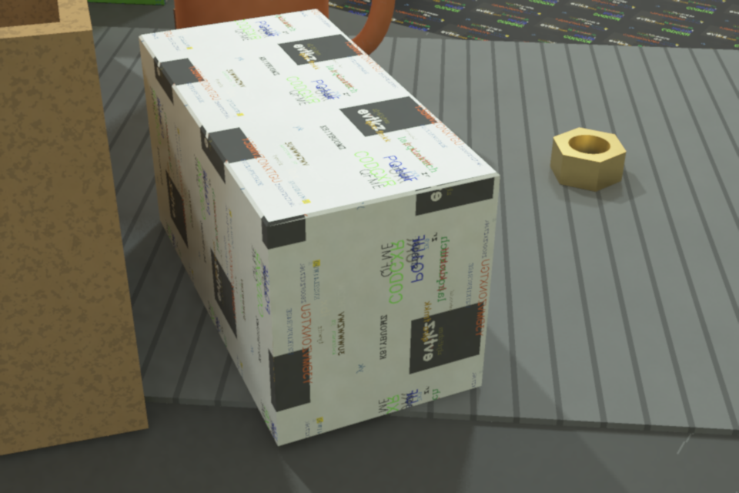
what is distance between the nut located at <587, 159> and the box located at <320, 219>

About 18.1 cm.

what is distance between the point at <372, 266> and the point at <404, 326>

About 2.5 cm.

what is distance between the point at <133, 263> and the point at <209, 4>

About 13.1 cm.

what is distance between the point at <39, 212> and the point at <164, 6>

About 35.7 cm.

